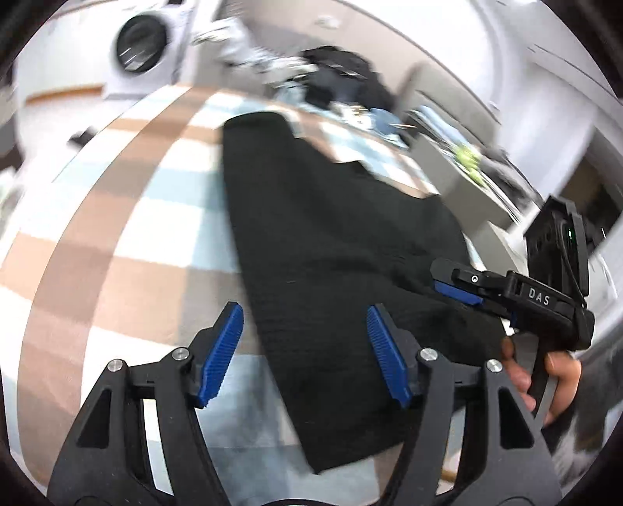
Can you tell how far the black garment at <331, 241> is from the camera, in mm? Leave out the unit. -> 253
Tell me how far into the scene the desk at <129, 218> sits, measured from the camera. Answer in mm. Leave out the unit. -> 192
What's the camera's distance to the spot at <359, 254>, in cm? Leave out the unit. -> 25.2
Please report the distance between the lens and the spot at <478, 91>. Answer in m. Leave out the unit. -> 2.448
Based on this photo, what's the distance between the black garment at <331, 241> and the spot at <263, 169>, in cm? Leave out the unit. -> 13.4
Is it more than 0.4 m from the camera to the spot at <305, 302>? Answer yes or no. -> no
